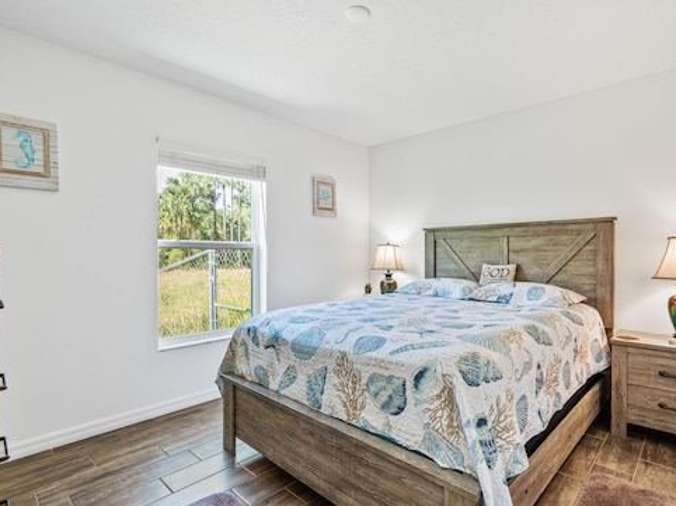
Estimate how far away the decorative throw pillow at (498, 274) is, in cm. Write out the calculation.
Endpoints: (480, 274), (516, 274)
Actual size ≈ 33.1 cm
Size in the image = 516 - 480 = 36 px
Focal length ≈ 380 px
Distance from the camera = focal length * actual size / size in the image = 380 * 33.1 / 36 = 349.4 cm
